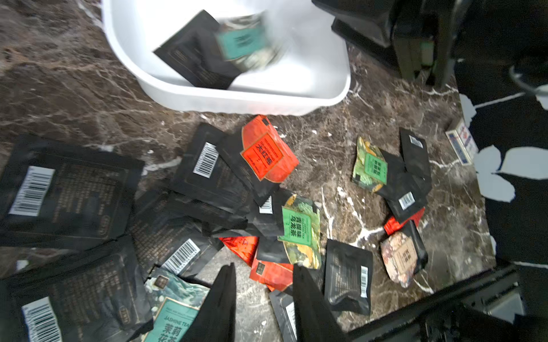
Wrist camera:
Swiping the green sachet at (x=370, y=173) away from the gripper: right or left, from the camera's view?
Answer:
right
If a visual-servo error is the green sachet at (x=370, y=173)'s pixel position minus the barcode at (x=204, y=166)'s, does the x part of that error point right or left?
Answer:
right
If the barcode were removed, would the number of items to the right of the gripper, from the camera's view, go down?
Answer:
no
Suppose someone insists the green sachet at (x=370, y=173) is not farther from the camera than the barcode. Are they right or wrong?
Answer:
wrong
